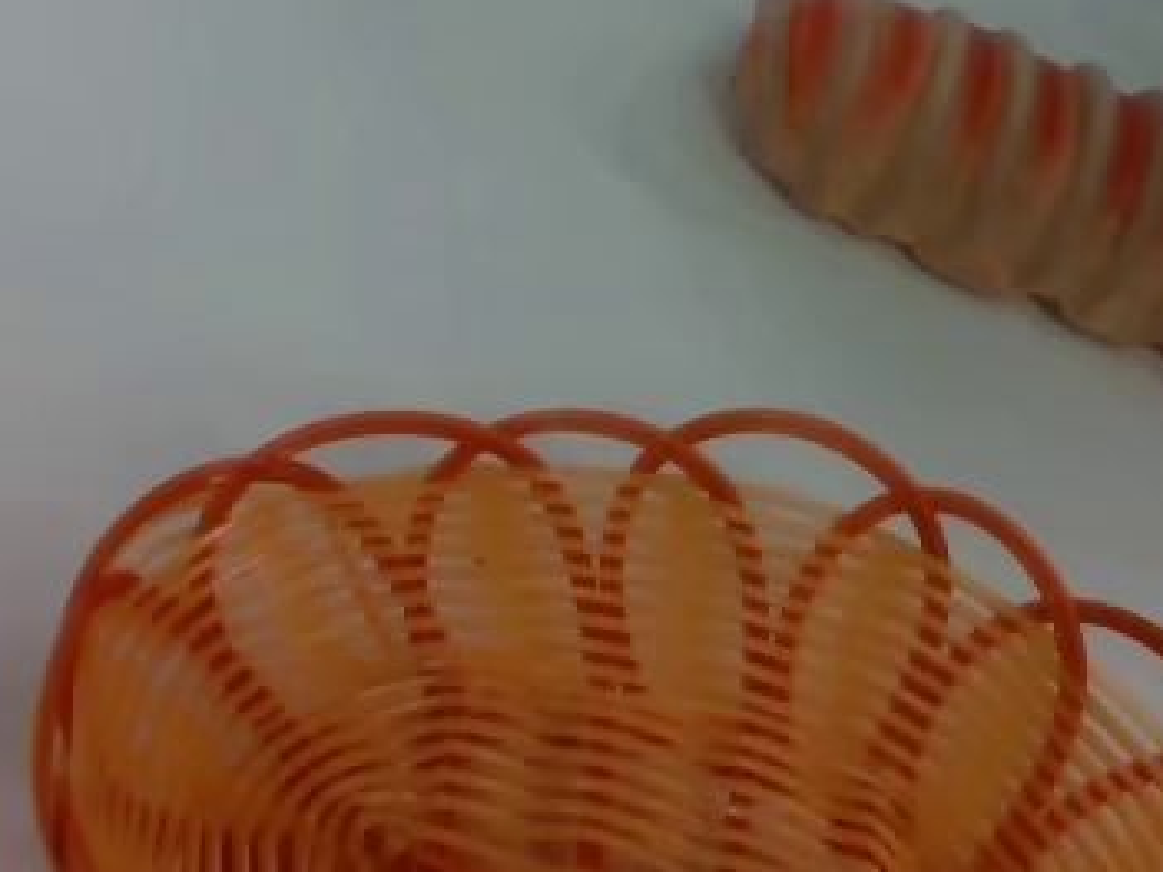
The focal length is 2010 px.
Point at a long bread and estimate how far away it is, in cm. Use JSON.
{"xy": [1055, 177], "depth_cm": 40.9}
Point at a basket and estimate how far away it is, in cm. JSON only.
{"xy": [690, 697], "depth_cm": 31.5}
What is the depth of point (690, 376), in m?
0.384
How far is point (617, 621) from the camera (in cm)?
31.7
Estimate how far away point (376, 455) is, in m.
0.346
